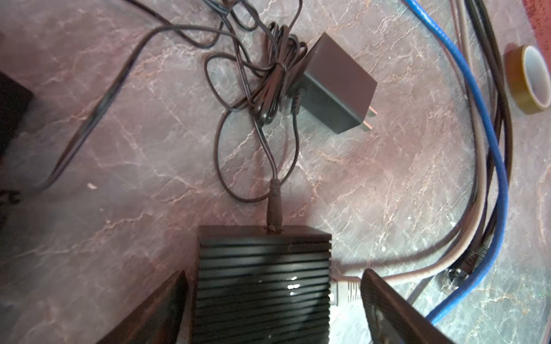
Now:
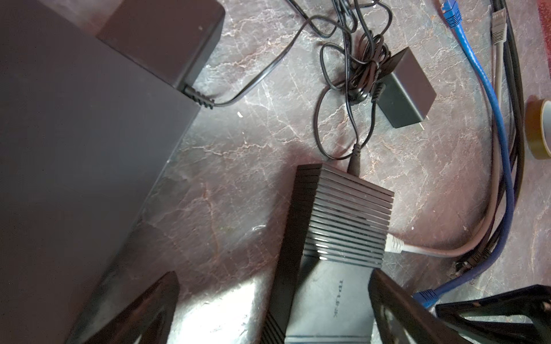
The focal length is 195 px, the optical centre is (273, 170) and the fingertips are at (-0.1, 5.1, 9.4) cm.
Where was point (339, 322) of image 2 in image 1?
out of view
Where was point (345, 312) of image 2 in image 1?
out of view
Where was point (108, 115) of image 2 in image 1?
out of view
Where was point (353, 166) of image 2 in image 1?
[272, 210]
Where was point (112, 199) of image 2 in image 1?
out of view
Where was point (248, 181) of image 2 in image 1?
[121, 273]
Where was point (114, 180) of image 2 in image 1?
out of view
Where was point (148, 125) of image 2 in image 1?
out of view
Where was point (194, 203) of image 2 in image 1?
[32, 335]
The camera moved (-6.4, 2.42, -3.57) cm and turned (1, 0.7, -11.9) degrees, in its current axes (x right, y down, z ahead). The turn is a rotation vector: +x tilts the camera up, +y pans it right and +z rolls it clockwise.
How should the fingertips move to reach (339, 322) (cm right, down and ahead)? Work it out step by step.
Match in image 1: out of view, so can't triangulate
Depth: about 12.0 cm
Right of the camera: about 4.1 cm
Down from the camera: about 8.8 cm
From the fingertips = (right, down, depth) - fingertips = (4.1, 8.8, 12.0) - (-0.1, 5.1, 9.4) = (4.2, 3.7, 2.6) cm
If I closed now, would that point be between the fingertips? no
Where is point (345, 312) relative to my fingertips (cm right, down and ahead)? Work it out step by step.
Match in image 1: out of view, so can't triangulate
Depth: about 12.2 cm
Right of the camera: about 4.5 cm
Down from the camera: about 8.3 cm
From the fingertips = (right, down, depth) - fingertips = (4.5, 8.3, 12.2) - (-0.1, 5.1, 9.4) = (4.6, 3.2, 2.8) cm
If I closed now, would that point be between the fingertips? no
